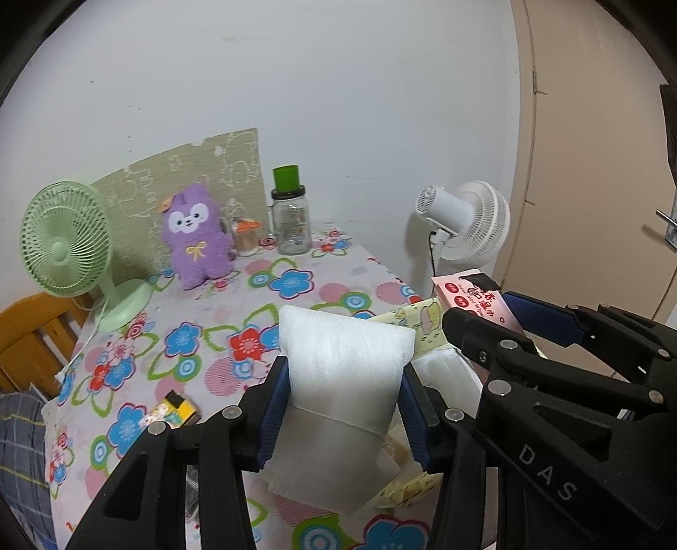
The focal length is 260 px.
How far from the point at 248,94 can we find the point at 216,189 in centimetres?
24.3

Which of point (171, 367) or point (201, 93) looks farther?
point (201, 93)

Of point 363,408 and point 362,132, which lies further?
point 362,132

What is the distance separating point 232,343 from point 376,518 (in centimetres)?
30.2

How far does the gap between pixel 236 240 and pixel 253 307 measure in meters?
0.204

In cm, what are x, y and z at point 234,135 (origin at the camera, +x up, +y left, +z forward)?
(32.6, 23.8, 51.1)

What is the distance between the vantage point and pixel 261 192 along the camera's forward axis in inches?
24.01

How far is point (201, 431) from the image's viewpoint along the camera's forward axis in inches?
2.34

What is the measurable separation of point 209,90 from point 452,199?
68.1 centimetres

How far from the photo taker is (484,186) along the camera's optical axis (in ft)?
2.166

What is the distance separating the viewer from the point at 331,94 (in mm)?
549

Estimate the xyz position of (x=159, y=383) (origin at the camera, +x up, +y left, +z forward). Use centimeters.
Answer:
(-15.2, 26.4, 29.2)

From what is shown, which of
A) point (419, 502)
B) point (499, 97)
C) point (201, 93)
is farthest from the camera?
point (499, 97)

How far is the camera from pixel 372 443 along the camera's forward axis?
10.2 cm

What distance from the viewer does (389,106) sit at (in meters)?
0.625

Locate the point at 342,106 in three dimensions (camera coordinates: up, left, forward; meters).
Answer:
(0.439, -0.010, 0.578)

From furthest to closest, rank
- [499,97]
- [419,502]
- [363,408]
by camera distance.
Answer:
[499,97], [419,502], [363,408]

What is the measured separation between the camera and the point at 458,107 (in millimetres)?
698

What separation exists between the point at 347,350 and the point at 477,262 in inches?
27.31

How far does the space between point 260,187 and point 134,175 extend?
321 mm

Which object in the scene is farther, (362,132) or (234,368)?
(362,132)

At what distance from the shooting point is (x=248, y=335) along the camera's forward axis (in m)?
0.371

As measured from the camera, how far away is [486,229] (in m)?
0.627
